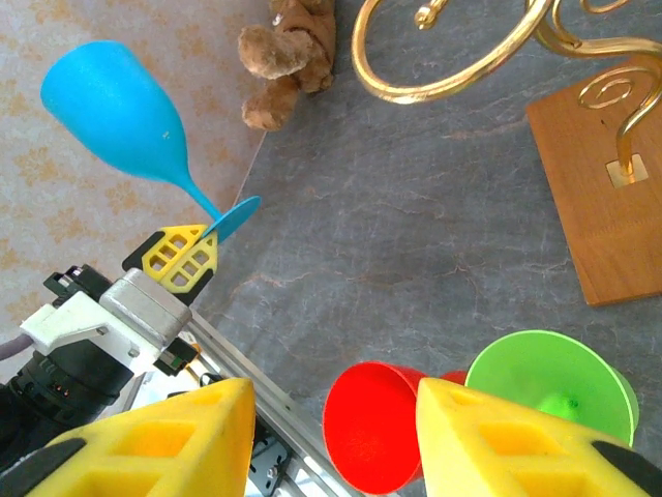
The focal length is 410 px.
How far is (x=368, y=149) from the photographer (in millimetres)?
568

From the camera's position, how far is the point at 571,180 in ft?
1.217

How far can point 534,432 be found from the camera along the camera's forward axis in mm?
69

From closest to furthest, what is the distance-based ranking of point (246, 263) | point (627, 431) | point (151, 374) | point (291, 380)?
point (627, 431), point (291, 380), point (246, 263), point (151, 374)

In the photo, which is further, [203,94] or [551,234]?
[203,94]

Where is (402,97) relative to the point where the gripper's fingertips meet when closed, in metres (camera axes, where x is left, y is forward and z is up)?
(-0.017, 0.008, 0.072)

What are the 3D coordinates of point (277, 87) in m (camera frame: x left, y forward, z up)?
(0.088, 0.614, 0.240)

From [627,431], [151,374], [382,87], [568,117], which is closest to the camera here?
[382,87]

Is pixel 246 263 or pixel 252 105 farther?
pixel 246 263

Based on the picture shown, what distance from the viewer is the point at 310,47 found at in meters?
0.588

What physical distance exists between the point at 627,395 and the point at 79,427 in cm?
31.7

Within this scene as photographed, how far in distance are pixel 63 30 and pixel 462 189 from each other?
0.580m

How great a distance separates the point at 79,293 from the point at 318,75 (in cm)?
52.7

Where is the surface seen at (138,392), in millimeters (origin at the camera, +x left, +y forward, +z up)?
(380, 773, -285)

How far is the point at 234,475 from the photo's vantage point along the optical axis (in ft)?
0.255

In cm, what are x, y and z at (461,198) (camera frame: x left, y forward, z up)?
(-14.4, 45.9, 5.3)

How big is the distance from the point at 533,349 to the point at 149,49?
68.2cm

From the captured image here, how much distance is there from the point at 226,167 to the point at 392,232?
423 millimetres

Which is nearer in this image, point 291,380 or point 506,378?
point 506,378

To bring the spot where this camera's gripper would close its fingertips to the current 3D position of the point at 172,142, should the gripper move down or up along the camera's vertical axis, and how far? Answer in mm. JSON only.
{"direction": "up", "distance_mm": 117}

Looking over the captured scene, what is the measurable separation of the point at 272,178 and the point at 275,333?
262 mm

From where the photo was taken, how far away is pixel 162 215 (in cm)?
73.0

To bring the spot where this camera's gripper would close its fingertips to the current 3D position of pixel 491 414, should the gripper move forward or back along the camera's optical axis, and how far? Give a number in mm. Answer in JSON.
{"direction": "back", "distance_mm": 21}

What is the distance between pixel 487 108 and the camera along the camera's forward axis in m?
0.469

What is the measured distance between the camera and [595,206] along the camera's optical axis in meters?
0.353

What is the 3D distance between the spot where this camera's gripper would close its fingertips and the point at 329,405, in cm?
22.3

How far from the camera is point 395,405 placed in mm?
336
